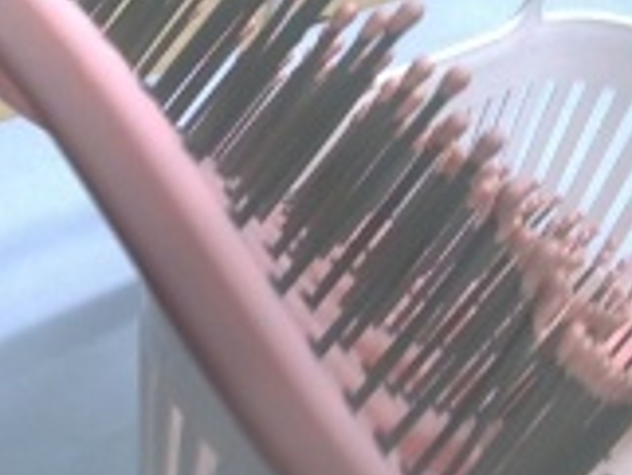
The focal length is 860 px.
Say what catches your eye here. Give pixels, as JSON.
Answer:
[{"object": "pink hairbrush", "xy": [217, 268]}]

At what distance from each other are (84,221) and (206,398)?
0.523ft

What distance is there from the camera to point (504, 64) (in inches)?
8.16

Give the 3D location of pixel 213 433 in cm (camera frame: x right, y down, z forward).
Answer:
(-1.5, 2.8, 12.6)

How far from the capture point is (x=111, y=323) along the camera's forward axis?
0.242 metres

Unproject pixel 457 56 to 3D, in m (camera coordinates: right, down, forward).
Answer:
(0.032, -0.041, 0.194)

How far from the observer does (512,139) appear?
0.233 metres

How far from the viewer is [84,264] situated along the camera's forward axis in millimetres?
256

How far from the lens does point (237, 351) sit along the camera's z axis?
75mm

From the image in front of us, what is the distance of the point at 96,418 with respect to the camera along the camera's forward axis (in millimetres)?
218

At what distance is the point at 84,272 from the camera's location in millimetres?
253

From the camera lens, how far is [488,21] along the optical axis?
1.389 feet

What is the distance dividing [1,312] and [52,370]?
2.6cm
